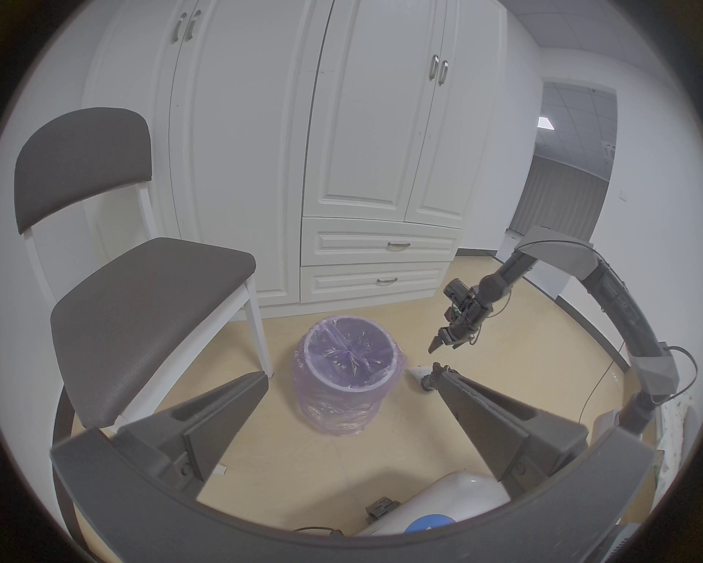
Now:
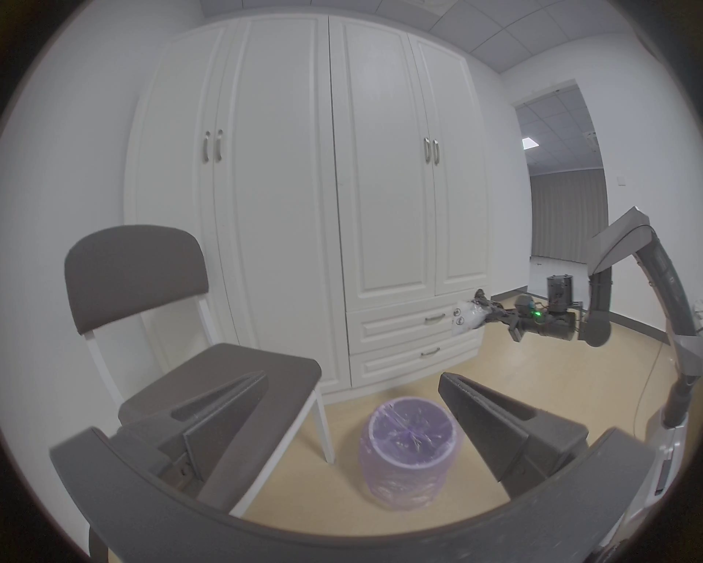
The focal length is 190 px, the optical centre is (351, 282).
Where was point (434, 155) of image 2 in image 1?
[440, 76]
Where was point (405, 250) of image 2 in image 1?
[381, 162]
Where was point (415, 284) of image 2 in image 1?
[385, 203]
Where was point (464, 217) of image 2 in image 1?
[455, 149]
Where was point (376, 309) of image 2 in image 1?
[336, 220]
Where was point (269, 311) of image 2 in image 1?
[217, 205]
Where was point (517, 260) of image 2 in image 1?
[495, 223]
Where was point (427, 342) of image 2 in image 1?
[385, 269]
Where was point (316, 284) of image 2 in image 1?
[273, 178]
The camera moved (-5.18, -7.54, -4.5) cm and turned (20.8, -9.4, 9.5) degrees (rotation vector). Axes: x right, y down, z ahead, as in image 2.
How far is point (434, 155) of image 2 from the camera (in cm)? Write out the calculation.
Same point in image 1: (440, 76)
Lens distortion: too large to triangulate
Estimated depth ~ 64.5 cm
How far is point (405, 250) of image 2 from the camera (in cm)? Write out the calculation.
Same point in image 1: (381, 162)
Lens distortion: too large to triangulate
Estimated depth ~ 70.0 cm
